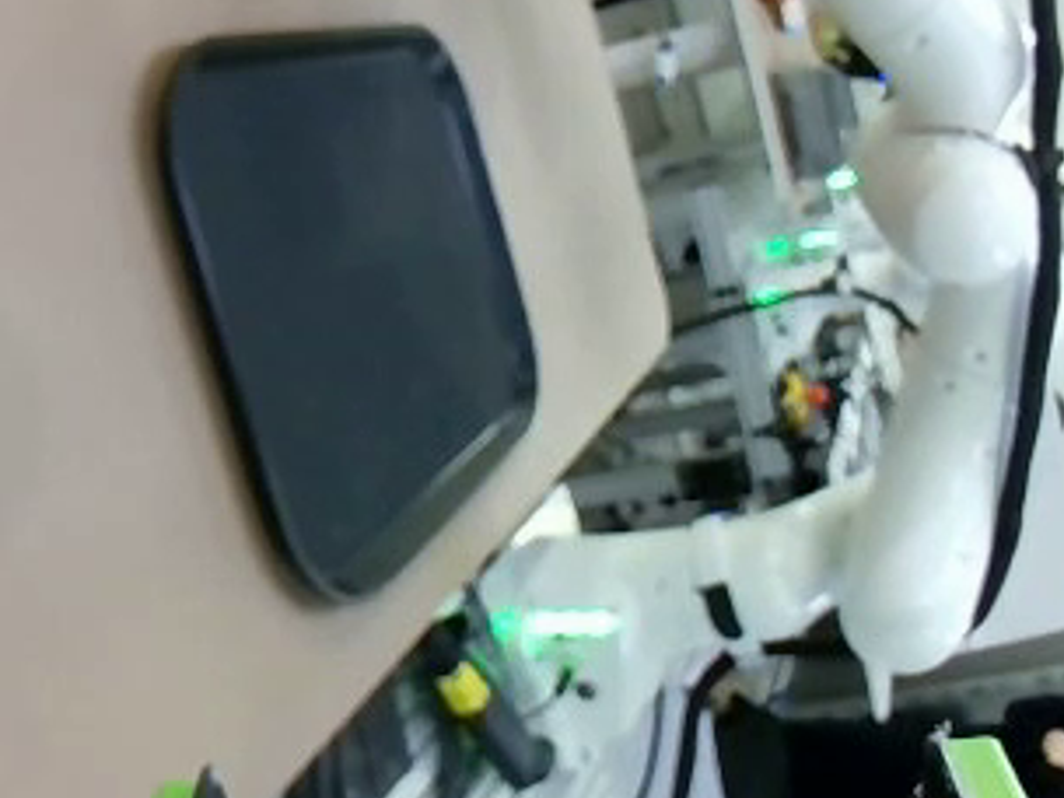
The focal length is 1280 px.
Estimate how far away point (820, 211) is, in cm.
266.9
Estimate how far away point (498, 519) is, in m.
0.758
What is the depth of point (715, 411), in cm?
278.2
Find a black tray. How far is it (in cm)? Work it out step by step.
Position in the image: (320, 152)
Edge pixels: (285, 35), (428, 536)
Span in the image = √((428 − 285)² + (536 − 35)²) = 521 px
True span ≈ 26.4 cm
Distance from the camera = focal length × true span / span in the image = 1280 × 26.4 / 521 = 64.9 cm
